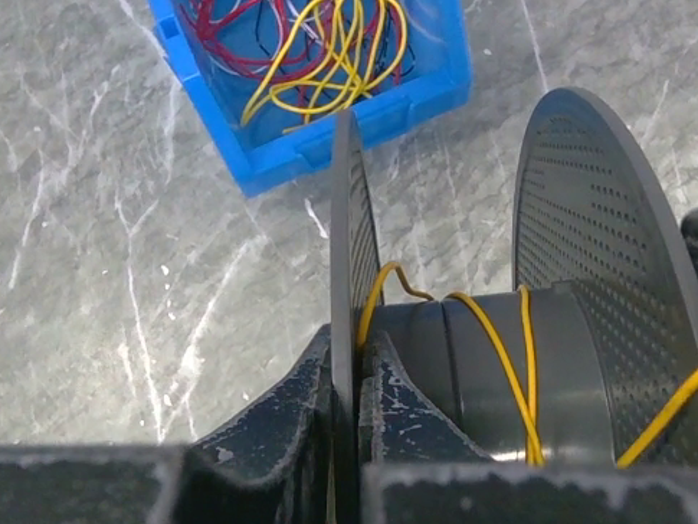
The camera depth at the point at (216, 356) is 39 cm.
The camera depth at the point at (5, 305) is 41 cm.
Depth comparison of the point at (615, 428) and the point at (127, 259): the farther is the point at (127, 259).
From the camera's viewpoint, the closer of the point at (354, 251) and the point at (65, 123) is the point at (354, 251).
